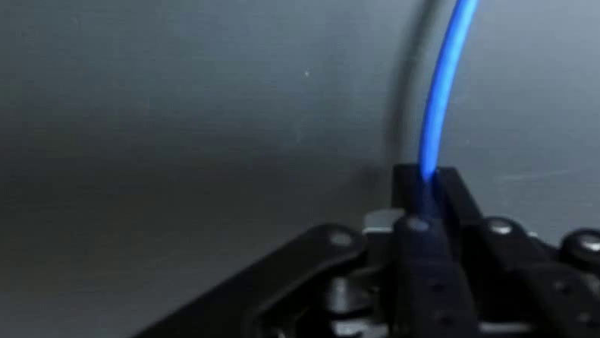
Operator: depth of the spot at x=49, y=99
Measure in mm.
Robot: About 182 mm
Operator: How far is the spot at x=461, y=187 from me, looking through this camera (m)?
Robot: About 0.150 m
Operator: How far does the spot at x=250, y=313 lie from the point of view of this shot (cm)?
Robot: About 9.8 cm
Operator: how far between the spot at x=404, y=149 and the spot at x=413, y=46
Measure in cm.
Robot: About 3.4 cm
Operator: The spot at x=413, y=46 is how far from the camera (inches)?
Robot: About 7.0 in
